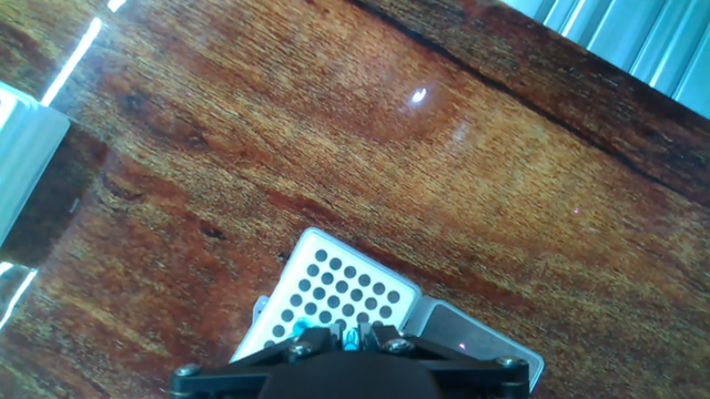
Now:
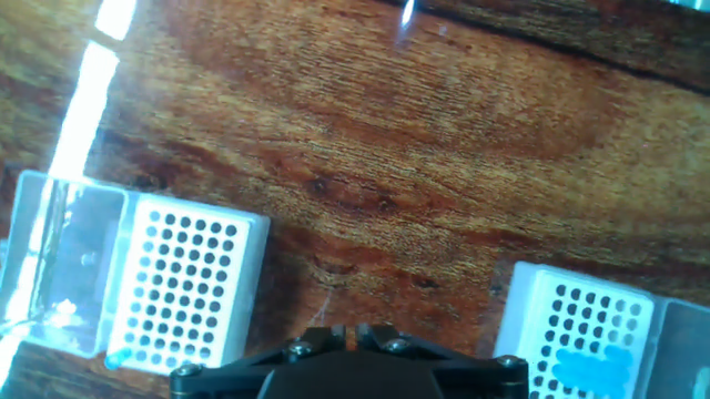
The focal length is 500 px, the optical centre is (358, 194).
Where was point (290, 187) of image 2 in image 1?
[102, 97]
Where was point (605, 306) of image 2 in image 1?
[363, 285]
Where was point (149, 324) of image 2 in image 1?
out of view
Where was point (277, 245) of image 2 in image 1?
[70, 152]
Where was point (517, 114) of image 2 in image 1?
[356, 89]
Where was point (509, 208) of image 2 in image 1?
[322, 179]
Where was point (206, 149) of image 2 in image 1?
[31, 37]
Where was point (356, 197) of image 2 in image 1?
[167, 125]
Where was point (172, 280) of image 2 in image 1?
out of view
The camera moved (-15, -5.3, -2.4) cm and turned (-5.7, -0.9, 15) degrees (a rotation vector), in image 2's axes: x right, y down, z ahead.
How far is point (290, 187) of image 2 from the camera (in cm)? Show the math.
Same point in image 1: (102, 97)
Lens distortion: small
Without the rotation = (102, 97) rotated by (5.7, 0.9, -15) degrees = (84, 116)
Disparity in x = 84 − 290 = -206 px
Pixels from centre = 84 − 358 = -274 px
Depth = (focal length × move right − pixels from centre × move ahead) / disparity = (500 × (-15) − (-274) × (-2.4)) / (-206) = (-7500 − 657.6) / (-206) = -8157.6 / (-206) = 39.6 cm
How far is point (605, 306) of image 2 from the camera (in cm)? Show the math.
Same point in image 1: (363, 285)
Lens distortion: small
Without the rotation = (363, 285) rotated by (5.7, 0.9, -15) degrees = (387, 230)
Disparity in x = 387 − 605 = -218 px
Pixels from centre = 387 − 358 = 29 px
Depth = (focal length × move right − pixels from centre × move ahead) / disparity = (500 × (-15) − 29 × (-2.4)) / (-218) = (-7500 − (-69.6)) / (-218) = -7430.4 / (-218) = 34.1 cm
